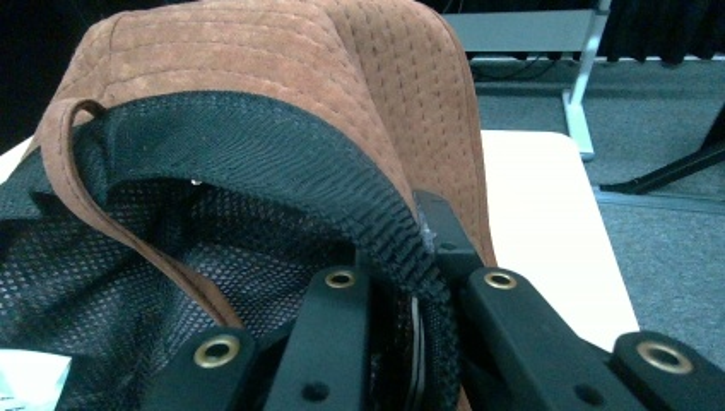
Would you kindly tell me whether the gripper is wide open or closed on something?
The gripper appears to be closed on the edge of the hat.
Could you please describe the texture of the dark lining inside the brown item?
It is a mesh with many small holes.
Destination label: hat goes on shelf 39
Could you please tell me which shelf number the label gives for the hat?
Shelf 39
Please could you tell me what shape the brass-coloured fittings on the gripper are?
They are round rings.
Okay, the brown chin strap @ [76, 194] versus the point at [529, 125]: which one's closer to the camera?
The brown chin strap @ [76, 194]
